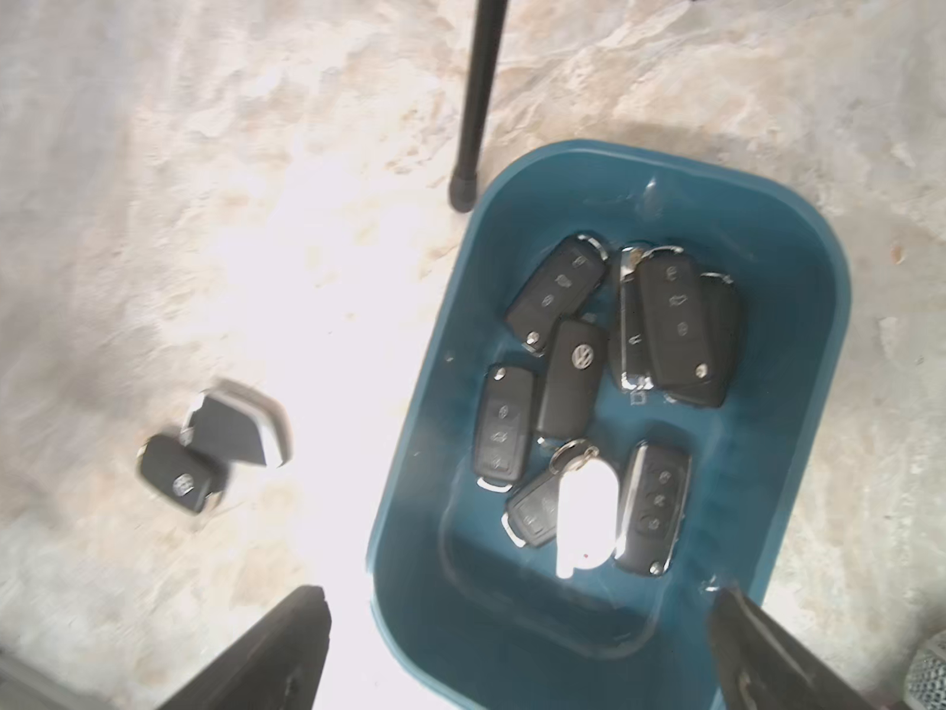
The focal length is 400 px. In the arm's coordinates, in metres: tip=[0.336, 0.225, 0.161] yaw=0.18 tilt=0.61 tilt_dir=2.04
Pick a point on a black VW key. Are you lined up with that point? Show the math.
Black VW key: pixel (509, 386)
Spot straight below the gripper: (562, 501)
Gap right in the picture ≈ -0.032 m
Gap up in the picture ≈ 0.059 m
Picture right, in the arm's axes = (cos(yaw), sin(yaw)) = (cos(0.18), sin(0.18)) = (0.984, 0.179)
Picture up, in the arm's axes = (-sin(yaw), cos(yaw)) = (-0.179, 0.984)
Move = gap right × picture right + gap up × picture up = -0.032 × (0.984, 0.179) + 0.059 × (-0.179, 0.984) = (-0.042, 0.052) m
Goal = tip + move = (0.336, 0.225) + (-0.042, 0.052) = (0.294, 0.277) m
Length of the move = √((-0.042)² + 0.052²) = 0.067 m
Lined up (within 0.02 m)? 0.067 ≥ 0.02, so no
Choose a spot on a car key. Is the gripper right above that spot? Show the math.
Car key: pixel (568, 274)
Spot straight below the gripper: (562, 501)
Gap right in the picture ≈ 0.004 m
Gap up in the picture ≈ 0.118 m
Picture right, in the arm's axes = (cos(yaw), sin(yaw)) = (cos(0.18), sin(0.18)) = (0.984, 0.179)
Picture up, in the arm's axes = (-sin(yaw), cos(yaw)) = (-0.179, 0.984)
Move = gap right × picture right + gap up × picture up = 0.004 × (0.984, 0.179) + 0.118 × (-0.179, 0.984) = (-0.017, 0.117) m
Goal = tip + move = (0.336, 0.225) + (-0.017, 0.117) = (0.319, 0.342) m
Length of the move = √((-0.017)² + 0.117²) = 0.118 m
Lined up (within 0.02 m)? 0.118 ≥ 0.02, so no
